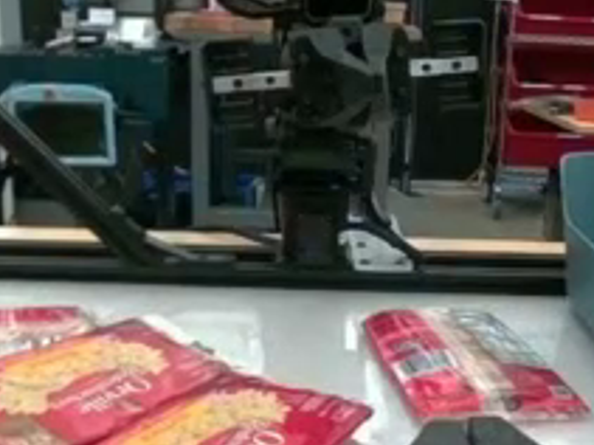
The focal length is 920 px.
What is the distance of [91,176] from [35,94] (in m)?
0.282

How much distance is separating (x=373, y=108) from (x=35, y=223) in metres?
2.431

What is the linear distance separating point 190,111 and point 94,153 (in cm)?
37.4

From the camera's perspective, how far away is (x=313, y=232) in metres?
0.749

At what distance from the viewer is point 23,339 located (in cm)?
59.0

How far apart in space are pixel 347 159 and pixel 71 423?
0.328 m

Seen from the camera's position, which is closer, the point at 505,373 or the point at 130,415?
the point at 130,415

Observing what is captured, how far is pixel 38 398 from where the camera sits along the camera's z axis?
0.504 metres

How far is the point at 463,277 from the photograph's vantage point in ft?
2.442

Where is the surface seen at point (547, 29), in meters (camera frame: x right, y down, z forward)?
(0.997, -0.760, 3.614)

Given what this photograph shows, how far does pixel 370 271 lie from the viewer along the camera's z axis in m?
0.743

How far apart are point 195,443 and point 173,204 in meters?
2.532

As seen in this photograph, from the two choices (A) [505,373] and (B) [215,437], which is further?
(A) [505,373]

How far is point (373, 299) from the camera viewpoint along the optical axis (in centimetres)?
72.6

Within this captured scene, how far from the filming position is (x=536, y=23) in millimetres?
3614

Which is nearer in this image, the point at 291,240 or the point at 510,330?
the point at 510,330

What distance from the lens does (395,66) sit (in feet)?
1.929

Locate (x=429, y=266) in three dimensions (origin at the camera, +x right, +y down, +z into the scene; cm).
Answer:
(11.4, 3.8, 77.2)

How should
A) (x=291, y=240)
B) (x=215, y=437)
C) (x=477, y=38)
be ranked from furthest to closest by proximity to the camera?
(x=291, y=240) → (x=477, y=38) → (x=215, y=437)

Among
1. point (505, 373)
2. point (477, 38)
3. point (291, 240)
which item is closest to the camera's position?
point (505, 373)

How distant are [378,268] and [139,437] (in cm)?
32.4

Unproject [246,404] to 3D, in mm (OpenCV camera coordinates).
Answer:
(-27, 101, 503)

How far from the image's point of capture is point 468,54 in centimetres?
60.1
